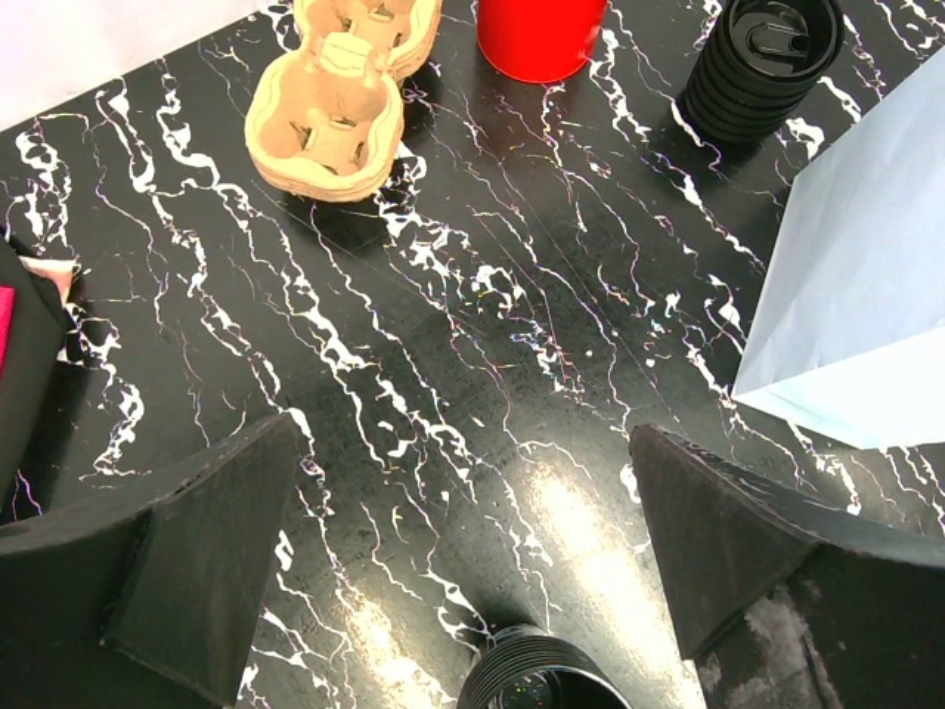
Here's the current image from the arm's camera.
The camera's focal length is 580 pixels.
Camera view: the pink cloth at (8, 294) left or right of the gripper?
=> Left
Camera view: the lidless black cup at (770, 50) left or right of the gripper?
=> Right
Camera view: the tan pulp cup carrier left or right of the gripper?
=> Left
